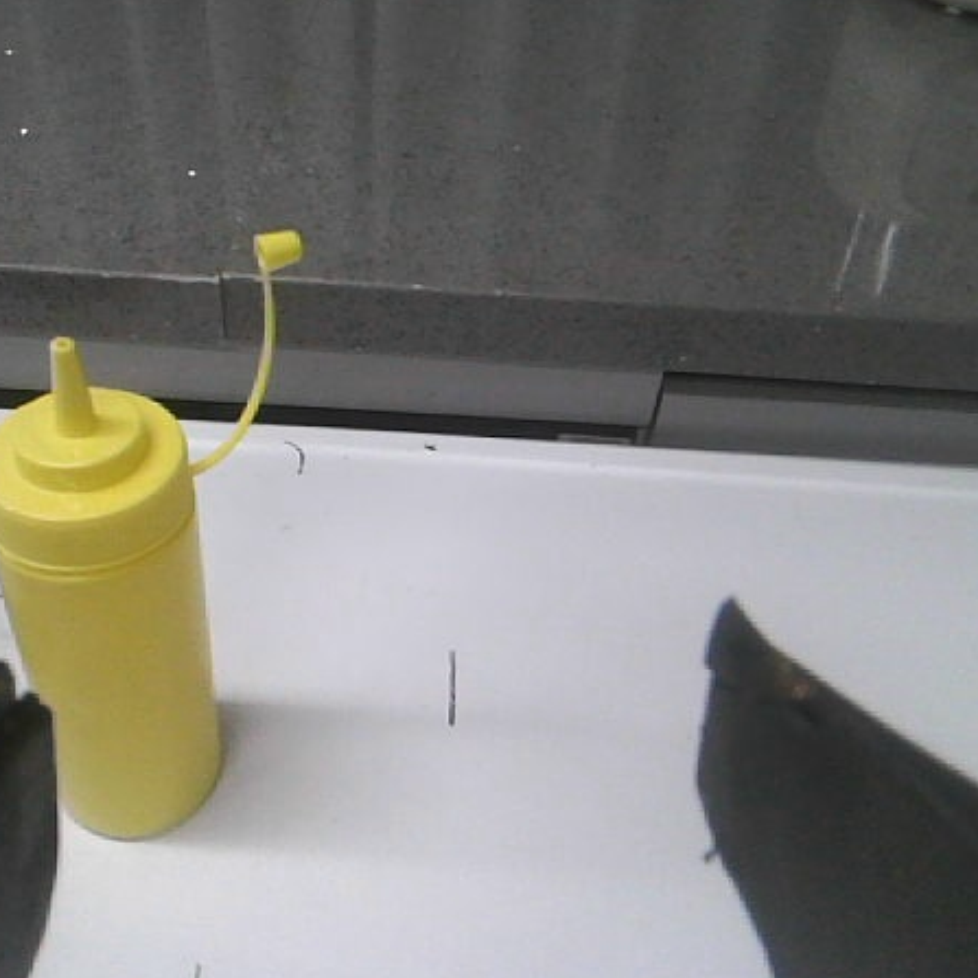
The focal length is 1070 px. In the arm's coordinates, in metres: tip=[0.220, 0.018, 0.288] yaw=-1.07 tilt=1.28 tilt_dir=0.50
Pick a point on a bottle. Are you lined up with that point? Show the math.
Bottle: pixel (84, 469)
Spot straight below the gripper: below the picture
Offset right in the picture ~ -0.080 m
Offset up in the picture ~ 0.159 m
Picture right, in the arm's axes = (cos(yaw), sin(yaw)) = (cos(-1.07), sin(-1.07)) = (0.480, -0.877)
Picture up, in the arm's axes = (-sin(yaw), cos(yaw)) = (0.877, 0.480)
Move = offset right * picture right + offset up * picture up = -0.080 * (0.480, -0.877) + 0.159 * (0.877, 0.480) = (0.101, 0.146) m
Target = tip + move = (0.220, 0.018) + (0.101, 0.146) = (0.321, 0.164) m
Distance to move = sqrt(0.101**2 + 0.146**2) = 0.178 m
Lined up (within 0.02 m)? 0.178 >= 0.02, so no
